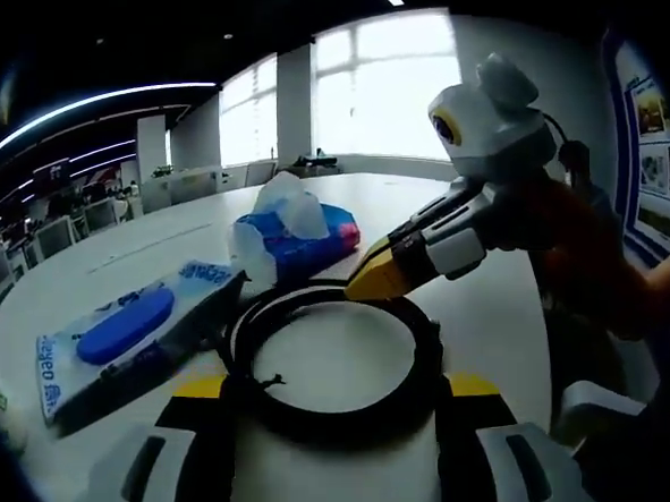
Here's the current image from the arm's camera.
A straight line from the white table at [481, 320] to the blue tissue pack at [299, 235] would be 7 inches long.
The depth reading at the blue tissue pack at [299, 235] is 10 inches.
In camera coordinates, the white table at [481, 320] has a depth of 6 inches.
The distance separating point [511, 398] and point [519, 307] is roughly 4 inches.
